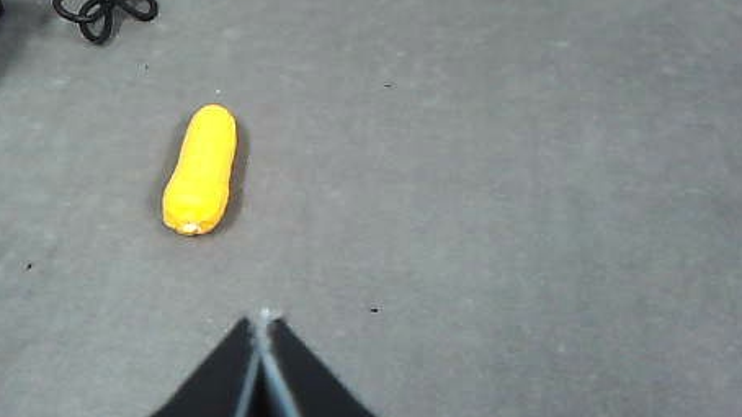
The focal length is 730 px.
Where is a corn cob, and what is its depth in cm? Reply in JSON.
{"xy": [200, 170], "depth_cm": 53.9}
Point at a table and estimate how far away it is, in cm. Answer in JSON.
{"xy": [515, 130], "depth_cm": 62.2}
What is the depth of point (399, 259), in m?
0.531
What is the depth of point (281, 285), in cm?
51.5
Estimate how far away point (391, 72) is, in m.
0.674
